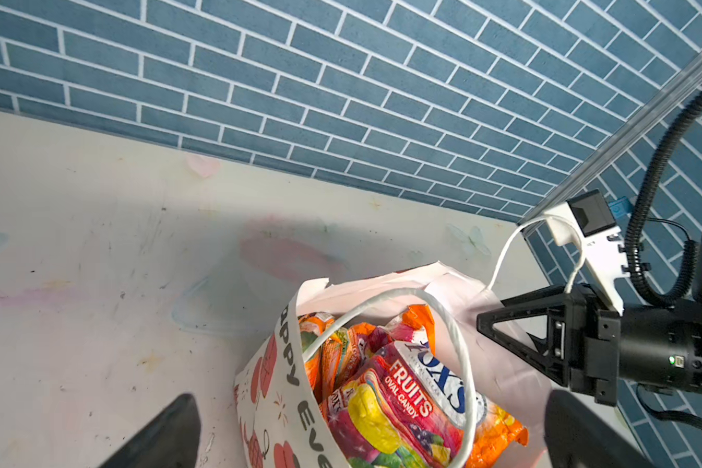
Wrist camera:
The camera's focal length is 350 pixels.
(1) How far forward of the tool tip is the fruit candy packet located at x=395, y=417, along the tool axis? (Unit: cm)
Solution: 10.8cm
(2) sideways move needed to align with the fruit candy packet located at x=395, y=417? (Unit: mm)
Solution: right: 22mm
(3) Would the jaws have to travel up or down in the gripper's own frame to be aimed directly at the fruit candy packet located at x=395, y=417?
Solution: down
